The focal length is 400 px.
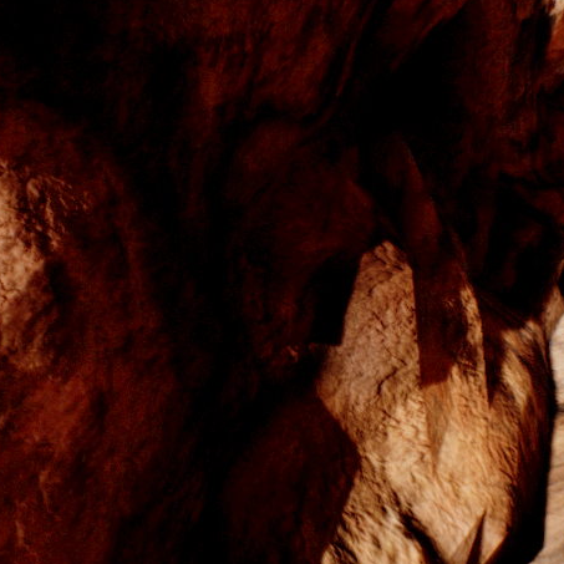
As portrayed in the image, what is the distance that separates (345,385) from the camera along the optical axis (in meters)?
3.92

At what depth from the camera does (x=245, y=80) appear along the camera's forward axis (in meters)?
3.62

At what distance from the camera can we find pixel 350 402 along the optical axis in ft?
12.9

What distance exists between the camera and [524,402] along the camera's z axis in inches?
196

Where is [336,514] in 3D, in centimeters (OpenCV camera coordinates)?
(49, 212, 353)

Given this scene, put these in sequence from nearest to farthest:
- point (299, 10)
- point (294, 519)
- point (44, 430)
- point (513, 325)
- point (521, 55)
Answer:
point (44, 430) < point (294, 519) < point (299, 10) < point (513, 325) < point (521, 55)

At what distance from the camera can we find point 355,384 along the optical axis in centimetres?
396

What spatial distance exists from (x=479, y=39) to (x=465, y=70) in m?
0.67

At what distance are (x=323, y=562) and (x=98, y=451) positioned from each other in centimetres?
230

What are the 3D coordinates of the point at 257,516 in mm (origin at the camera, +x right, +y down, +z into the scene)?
(-215, 1973, 3197)

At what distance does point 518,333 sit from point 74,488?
6081 mm

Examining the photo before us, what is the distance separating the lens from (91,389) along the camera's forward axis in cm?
216

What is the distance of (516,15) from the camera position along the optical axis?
27.6ft

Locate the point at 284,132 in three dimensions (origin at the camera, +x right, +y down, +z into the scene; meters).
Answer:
(0.00, -1.49, 4.19)

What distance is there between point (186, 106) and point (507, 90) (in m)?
7.79

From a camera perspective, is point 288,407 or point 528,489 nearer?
point 288,407

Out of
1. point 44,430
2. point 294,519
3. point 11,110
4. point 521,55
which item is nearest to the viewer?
point 44,430

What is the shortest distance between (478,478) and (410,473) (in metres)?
0.78

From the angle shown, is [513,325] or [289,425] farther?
[513,325]

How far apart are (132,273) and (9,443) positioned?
127 cm

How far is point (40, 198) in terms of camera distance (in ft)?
7.49

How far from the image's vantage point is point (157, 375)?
2636 millimetres
